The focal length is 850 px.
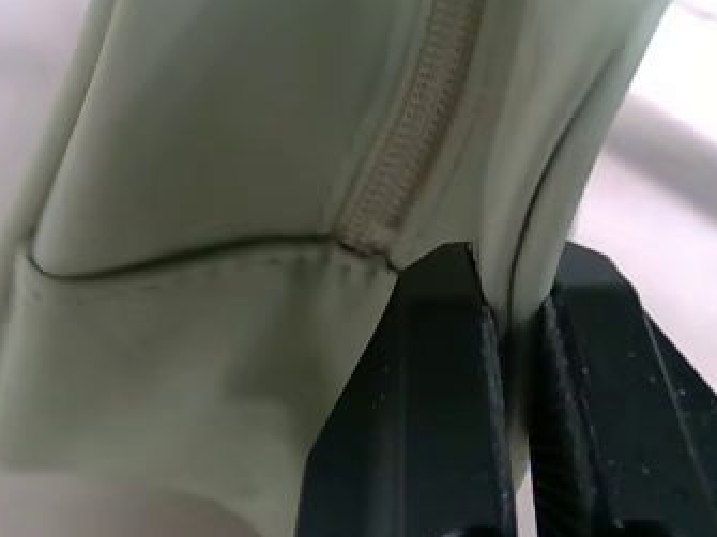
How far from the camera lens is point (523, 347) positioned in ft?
0.25

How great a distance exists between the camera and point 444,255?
3.32 inches

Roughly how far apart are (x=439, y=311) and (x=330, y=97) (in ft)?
0.12

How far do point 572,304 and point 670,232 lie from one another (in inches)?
9.98

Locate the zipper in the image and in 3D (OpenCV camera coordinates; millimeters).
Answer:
[450, 31], at (10, -25, 86)

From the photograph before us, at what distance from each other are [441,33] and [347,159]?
2.0 centimetres

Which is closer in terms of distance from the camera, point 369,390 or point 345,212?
point 369,390

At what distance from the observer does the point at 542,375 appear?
71 millimetres

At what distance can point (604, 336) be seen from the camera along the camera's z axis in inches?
2.64

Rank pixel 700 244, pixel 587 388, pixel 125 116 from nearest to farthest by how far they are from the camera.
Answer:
pixel 587 388, pixel 125 116, pixel 700 244

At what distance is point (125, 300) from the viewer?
0.10m

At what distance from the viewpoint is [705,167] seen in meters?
0.35

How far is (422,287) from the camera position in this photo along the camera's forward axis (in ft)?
0.25

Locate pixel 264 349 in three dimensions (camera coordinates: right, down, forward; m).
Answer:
(-0.012, 0.010, 0.111)

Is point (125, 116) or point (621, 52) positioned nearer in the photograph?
point (621, 52)

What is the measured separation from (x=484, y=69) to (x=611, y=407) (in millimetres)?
40

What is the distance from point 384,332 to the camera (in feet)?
0.23

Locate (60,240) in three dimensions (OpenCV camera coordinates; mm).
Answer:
(-32, -3, 95)
